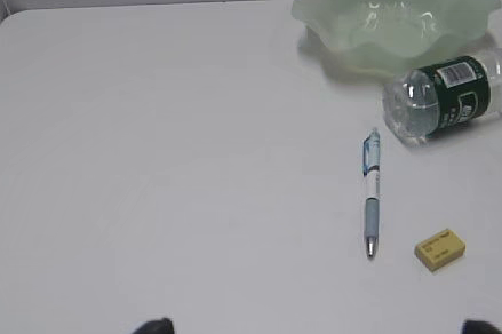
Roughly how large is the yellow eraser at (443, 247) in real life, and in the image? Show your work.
Real size ~ 3.3 cm
Endpoints: (421, 260), (459, 239)
Size in the image = sqrt((459 - 421)**2 + (260 - 239)**2) = 43 px
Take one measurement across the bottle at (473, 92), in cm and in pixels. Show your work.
Real size ~ 5.4 cm
Endpoints: (461, 58), (481, 115)
Size in the image = sqrt((481 - 461)**2 + (115 - 58)**2) = 60 px
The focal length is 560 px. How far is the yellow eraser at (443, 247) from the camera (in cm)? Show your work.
Distance from the camera = focal length * real size / size in the image = 560 * 3.3 / 43 = 43.0 cm
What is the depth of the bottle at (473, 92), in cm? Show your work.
Distance from the camera = focal length * real size / size in the image = 560 * 5.4 / 60 = 50.4 cm
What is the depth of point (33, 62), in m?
0.611
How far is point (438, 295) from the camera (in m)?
0.404
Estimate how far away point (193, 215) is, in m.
0.458
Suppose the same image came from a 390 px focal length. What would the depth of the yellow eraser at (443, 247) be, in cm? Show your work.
Distance from the camera = focal length * real size / size in the image = 390 * 3.3 / 43 = 29.9 cm
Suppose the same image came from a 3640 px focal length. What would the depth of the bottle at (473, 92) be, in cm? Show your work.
Distance from the camera = focal length * real size / size in the image = 3640 * 5.4 / 60 = 327.6 cm
